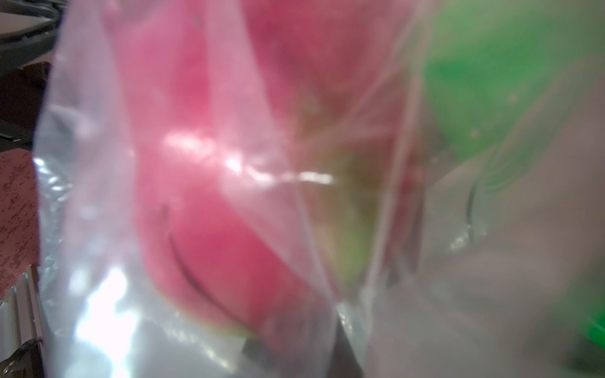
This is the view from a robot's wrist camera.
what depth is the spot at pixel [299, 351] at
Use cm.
18.3 centimetres
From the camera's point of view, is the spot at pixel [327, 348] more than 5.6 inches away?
yes
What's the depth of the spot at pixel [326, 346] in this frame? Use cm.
18.6 centimetres
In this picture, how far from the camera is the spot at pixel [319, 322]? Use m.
0.192 metres
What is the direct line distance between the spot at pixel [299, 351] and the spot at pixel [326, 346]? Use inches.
1.0 inches
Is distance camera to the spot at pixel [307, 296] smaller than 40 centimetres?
yes
